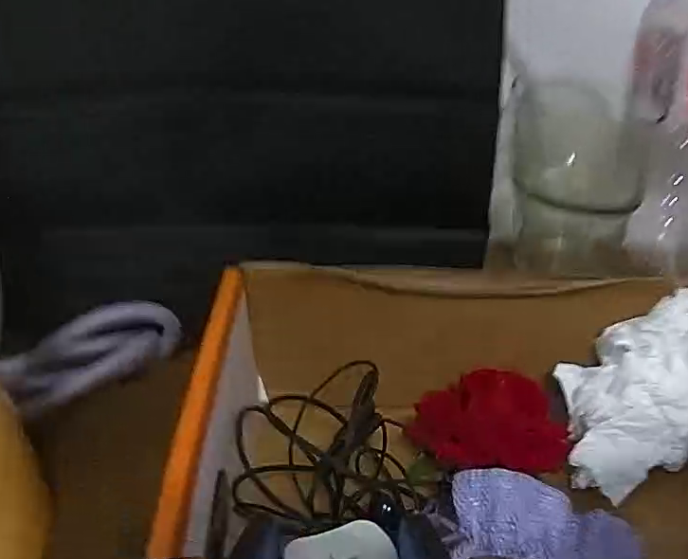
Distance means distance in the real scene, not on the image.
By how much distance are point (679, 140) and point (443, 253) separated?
160 millimetres

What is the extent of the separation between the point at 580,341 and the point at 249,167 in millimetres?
158

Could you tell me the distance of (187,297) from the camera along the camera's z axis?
1.084ft

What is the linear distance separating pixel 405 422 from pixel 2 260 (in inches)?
8.25

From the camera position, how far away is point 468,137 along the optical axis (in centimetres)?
28.9

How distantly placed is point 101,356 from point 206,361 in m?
0.10

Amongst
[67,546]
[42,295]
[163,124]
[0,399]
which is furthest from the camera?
[42,295]

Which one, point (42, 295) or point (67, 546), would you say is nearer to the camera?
point (67, 546)

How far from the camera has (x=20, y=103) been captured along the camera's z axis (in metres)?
0.29

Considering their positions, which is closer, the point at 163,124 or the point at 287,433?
the point at 287,433

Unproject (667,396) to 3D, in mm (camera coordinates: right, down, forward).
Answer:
(127, 43, 254)

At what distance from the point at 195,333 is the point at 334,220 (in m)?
0.09

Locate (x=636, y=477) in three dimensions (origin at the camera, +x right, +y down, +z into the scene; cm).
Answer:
(11.4, 7.4, 24.9)

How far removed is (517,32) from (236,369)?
25.5 cm

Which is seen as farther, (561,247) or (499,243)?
(499,243)

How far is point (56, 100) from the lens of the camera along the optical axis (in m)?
0.29

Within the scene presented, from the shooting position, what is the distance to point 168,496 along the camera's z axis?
0.571 feet

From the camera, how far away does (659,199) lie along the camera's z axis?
0.38m

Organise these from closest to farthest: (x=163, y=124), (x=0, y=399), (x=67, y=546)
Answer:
1. (x=0, y=399)
2. (x=67, y=546)
3. (x=163, y=124)

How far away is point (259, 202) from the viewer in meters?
0.31

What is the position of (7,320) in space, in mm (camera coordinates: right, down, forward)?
(-174, 18, 337)

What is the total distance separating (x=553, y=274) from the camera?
0.38 metres

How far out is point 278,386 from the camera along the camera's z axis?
0.29 meters
